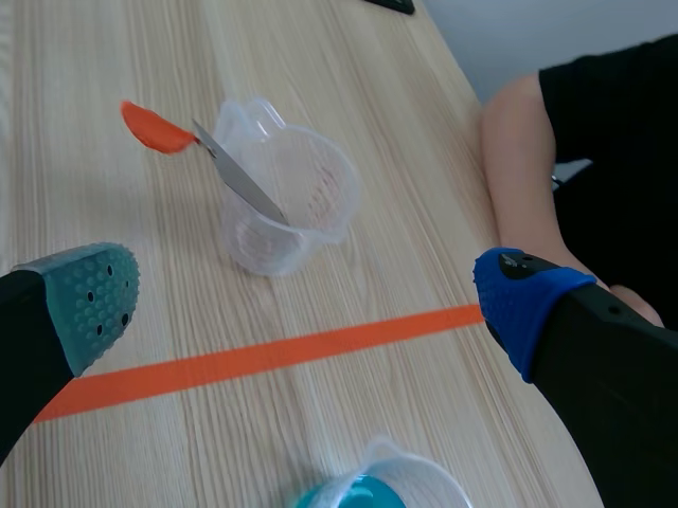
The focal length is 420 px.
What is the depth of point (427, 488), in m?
0.229
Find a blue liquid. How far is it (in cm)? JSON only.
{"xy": [368, 492], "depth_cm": 25.3}
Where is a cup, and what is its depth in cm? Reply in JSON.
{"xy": [300, 168], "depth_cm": 32.0}
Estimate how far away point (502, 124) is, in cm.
51.7
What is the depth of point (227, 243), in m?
0.314
